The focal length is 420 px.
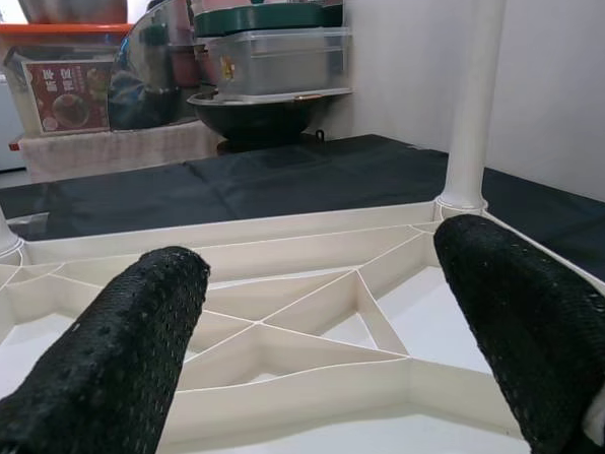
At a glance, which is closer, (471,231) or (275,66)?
(471,231)

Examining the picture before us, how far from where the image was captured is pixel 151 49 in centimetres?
112.5

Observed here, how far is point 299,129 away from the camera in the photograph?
1.01m

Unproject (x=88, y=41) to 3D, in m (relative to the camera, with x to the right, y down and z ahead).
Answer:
(-0.551, -0.479, 1.046)

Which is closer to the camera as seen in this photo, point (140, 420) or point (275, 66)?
point (140, 420)

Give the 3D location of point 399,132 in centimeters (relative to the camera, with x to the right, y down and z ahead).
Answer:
(20.4, -19.9, 86.0)

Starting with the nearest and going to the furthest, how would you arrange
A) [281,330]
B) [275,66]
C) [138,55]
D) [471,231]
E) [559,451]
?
[559,451], [471,231], [281,330], [275,66], [138,55]

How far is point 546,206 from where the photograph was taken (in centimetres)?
51.9

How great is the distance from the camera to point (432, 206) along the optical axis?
1.476 feet

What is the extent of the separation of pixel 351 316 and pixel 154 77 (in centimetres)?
108.3

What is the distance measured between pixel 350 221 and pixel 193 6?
3.731ft

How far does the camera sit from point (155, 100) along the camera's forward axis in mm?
1162

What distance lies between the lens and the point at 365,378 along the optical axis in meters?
0.22

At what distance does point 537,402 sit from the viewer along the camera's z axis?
68mm

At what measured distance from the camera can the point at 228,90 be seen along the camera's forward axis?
98.7 centimetres

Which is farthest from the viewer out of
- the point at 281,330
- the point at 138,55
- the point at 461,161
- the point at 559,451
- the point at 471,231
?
the point at 138,55

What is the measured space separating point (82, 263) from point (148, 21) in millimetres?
983

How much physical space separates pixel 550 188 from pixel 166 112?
1009mm

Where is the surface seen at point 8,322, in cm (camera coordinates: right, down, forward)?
(-21.1, 6.9, 29.3)

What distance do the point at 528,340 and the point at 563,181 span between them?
0.61 meters

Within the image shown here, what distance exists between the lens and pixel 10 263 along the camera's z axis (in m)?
0.37

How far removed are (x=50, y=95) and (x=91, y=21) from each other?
8.90 inches

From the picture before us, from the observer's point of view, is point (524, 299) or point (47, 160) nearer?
point (524, 299)
